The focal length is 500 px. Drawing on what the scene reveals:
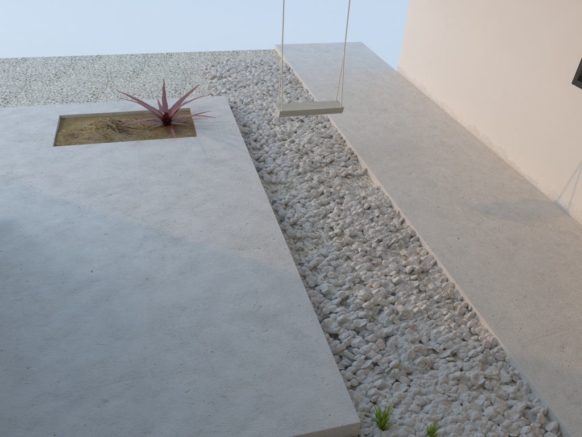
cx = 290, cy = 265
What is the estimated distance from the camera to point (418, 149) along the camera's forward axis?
3.91 m

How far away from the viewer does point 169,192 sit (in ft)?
10.4

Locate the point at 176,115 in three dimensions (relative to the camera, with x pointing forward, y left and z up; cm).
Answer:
(413, 94, 124)

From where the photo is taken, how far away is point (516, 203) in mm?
3360

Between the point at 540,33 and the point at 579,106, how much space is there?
24.2 inches

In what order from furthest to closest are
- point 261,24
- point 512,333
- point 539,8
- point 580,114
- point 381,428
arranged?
1. point 261,24
2. point 539,8
3. point 580,114
4. point 512,333
5. point 381,428

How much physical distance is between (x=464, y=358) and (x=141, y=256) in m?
1.70

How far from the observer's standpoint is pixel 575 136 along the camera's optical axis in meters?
3.15

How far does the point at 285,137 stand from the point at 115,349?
2.44 meters

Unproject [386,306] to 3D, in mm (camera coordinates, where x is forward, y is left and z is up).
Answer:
(2577, -489, -207)

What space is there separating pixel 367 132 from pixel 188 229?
76.5 inches

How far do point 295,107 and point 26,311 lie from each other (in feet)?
7.03

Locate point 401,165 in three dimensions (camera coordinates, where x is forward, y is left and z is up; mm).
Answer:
(3702, -816, 742)

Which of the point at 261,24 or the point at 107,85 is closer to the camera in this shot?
the point at 107,85

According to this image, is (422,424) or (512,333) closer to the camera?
(422,424)

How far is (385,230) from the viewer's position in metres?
3.07

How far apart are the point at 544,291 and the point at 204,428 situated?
1918 mm

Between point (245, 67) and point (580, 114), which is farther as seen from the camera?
point (245, 67)

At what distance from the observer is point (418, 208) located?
3258 mm

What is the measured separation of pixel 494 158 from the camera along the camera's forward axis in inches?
152

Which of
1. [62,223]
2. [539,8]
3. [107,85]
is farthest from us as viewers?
[107,85]

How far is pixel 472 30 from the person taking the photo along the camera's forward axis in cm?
400

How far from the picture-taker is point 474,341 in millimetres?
2430
